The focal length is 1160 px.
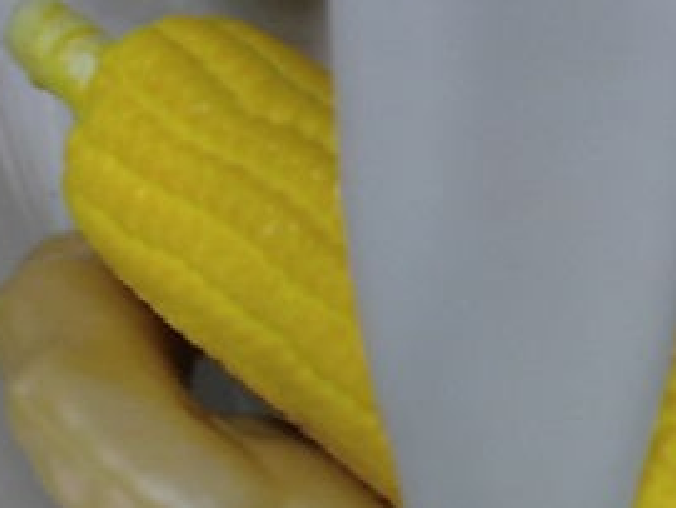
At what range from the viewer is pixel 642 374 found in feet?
0.409

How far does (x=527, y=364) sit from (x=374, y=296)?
19 millimetres

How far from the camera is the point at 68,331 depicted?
18.6 cm

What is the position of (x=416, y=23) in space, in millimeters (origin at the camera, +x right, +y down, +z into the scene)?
(8, -24, 121)

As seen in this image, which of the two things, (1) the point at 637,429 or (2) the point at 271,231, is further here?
(2) the point at 271,231

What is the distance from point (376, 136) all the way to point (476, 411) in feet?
0.105

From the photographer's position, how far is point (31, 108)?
0.794 feet

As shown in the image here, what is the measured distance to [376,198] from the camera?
5.03 inches

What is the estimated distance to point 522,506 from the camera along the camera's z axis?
0.125m

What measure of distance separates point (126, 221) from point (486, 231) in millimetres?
73

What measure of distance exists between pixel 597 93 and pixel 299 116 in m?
0.061

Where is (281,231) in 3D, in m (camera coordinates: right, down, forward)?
(-0.008, -0.003, 0.165)

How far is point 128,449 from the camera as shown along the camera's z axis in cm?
17.4

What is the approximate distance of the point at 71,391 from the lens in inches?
7.05

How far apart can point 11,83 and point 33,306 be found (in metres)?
0.070

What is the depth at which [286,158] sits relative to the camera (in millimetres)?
168

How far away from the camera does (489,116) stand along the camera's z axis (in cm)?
12.0

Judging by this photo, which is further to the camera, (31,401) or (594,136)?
(31,401)

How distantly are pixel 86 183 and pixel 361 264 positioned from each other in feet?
0.215

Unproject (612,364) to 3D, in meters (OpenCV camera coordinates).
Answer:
(0.030, 0.012, 0.124)
